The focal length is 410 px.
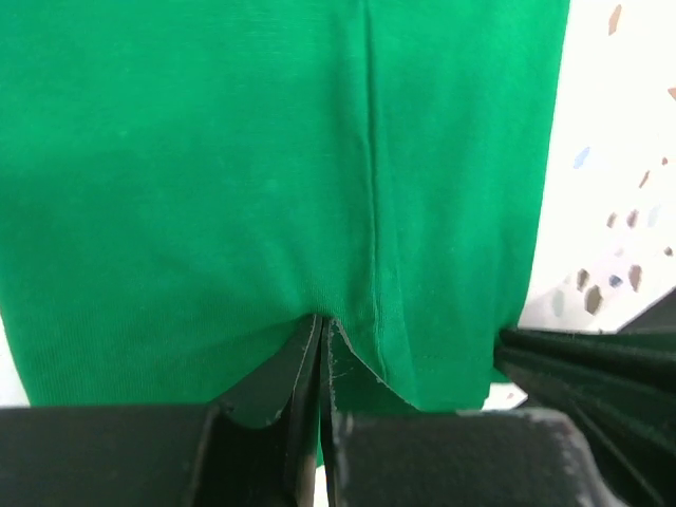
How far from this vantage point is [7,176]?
10.3cm

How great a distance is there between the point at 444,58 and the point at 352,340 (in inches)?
4.33

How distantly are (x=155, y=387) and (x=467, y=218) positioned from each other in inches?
5.15

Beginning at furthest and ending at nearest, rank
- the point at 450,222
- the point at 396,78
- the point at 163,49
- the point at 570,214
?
the point at 570,214
the point at 450,222
the point at 396,78
the point at 163,49

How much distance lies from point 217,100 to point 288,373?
0.081 meters

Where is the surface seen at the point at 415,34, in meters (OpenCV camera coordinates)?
(0.025, -0.078, 0.142)

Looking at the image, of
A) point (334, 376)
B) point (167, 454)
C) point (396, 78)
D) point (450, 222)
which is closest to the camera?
point (167, 454)

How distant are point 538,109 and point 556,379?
0.114 m

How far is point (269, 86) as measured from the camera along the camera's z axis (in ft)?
0.412

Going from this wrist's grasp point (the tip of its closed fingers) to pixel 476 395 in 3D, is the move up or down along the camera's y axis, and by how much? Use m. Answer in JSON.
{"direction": "down", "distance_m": 0.042}

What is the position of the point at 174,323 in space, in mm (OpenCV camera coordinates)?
(-52, 21, 126)

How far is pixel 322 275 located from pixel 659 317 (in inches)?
10.31

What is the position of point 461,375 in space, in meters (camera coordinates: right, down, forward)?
(0.053, 0.054, 0.188)

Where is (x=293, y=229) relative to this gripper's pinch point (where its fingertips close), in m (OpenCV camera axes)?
(-0.009, -0.034, -0.009)

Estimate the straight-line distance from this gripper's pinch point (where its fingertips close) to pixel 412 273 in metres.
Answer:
0.043

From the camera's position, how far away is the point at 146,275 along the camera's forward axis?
0.121 meters

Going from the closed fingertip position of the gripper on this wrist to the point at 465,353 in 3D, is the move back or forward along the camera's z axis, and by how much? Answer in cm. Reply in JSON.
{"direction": "forward", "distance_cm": 3.7}

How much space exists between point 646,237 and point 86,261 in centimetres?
28.7

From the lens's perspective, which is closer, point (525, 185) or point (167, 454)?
point (167, 454)

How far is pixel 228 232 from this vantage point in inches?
5.09

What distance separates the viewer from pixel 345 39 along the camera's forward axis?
0.131 m

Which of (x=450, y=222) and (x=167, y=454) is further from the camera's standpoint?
(x=450, y=222)

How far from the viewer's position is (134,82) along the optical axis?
11.0cm

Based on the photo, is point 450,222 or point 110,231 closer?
point 110,231

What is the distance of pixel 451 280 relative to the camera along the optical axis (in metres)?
0.173

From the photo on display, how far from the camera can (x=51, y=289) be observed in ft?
0.367

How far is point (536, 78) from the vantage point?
0.172 m
